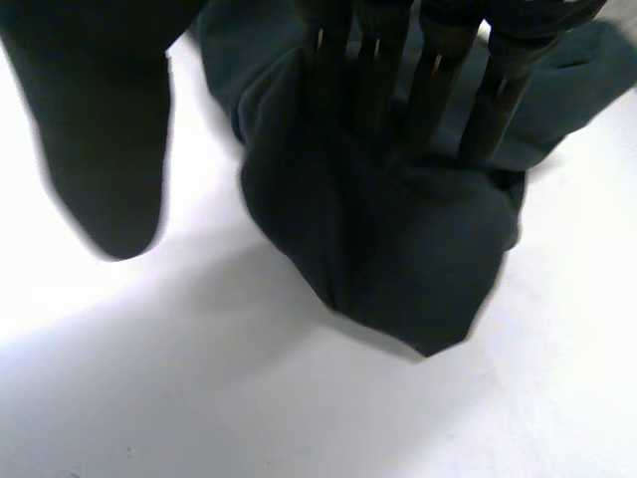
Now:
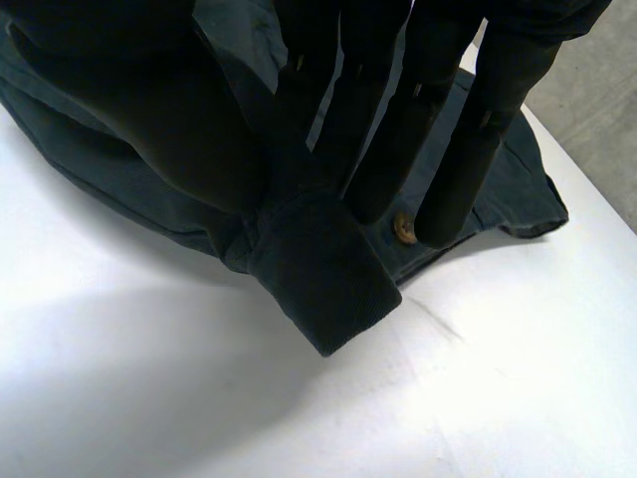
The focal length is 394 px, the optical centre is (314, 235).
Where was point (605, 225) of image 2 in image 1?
out of view
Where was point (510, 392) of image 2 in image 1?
[545, 315]
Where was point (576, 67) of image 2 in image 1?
out of view
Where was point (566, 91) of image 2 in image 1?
out of view
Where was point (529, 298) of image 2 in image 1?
[564, 225]
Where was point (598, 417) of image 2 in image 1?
[625, 330]
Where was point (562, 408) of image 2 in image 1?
[593, 325]
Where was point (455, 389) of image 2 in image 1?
[496, 316]
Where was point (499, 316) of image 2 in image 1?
[535, 246]
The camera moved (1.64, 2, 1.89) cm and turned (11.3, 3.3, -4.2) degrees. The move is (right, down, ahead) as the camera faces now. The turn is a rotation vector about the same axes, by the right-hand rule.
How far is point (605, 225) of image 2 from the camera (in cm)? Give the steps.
Same point in image 1: out of view, so can't triangulate
Depth by eye ≈ 51.1 cm
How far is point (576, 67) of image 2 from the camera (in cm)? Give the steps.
Same point in image 1: out of view, so can't triangulate
Depth by eye ≈ 62.0 cm
